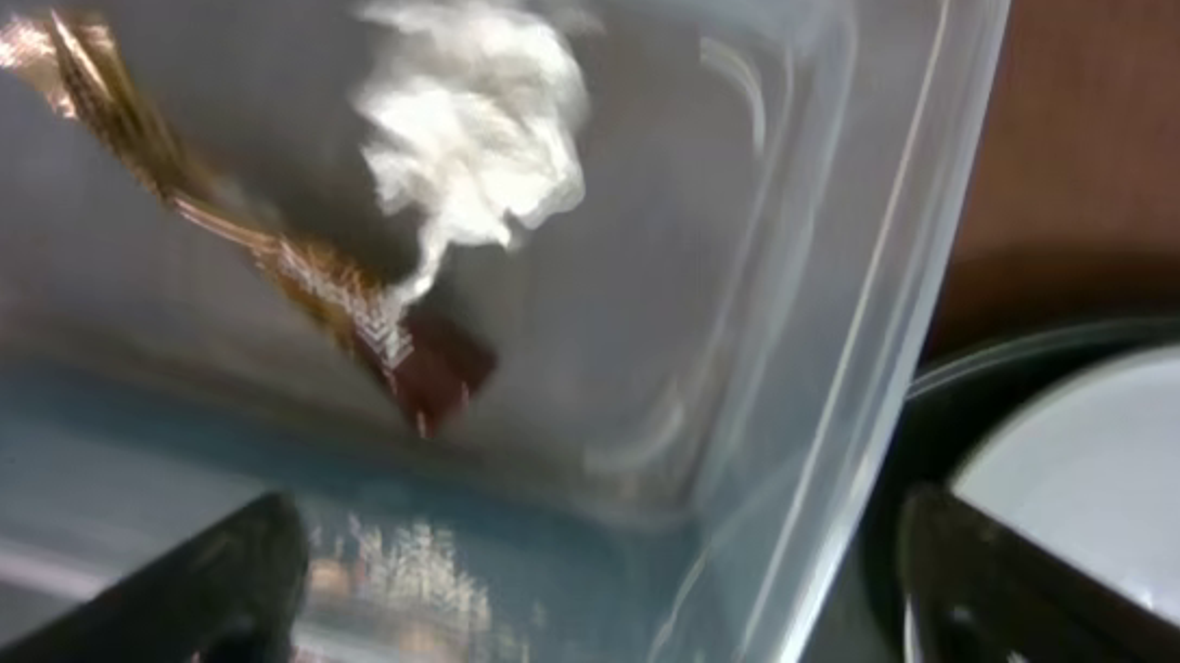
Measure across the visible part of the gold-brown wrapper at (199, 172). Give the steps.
True size ~ 18.4 cm
Edges: (19, 17), (464, 401)
Size in pixels = sqrt((464 - 19)**2 + (401 - 17)**2) = 588 px
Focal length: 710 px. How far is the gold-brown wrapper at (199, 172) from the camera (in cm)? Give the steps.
Depth = focal length * true size / size in pixels = 710 * 18.4 / 588 = 22.2 cm
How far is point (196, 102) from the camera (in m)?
0.243
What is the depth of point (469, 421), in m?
0.253
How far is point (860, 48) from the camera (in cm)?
24.0
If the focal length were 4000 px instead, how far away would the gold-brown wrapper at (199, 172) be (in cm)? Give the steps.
Depth = focal length * true size / size in pixels = 4000 * 18.4 / 588 = 125.2 cm
